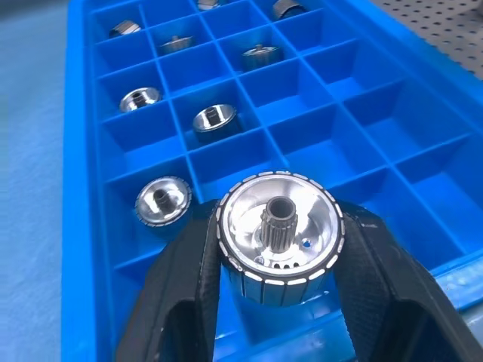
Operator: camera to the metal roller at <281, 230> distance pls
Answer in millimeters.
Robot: That's 81 millimeters.
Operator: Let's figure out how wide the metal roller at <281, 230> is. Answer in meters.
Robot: roughly 0.035 meters
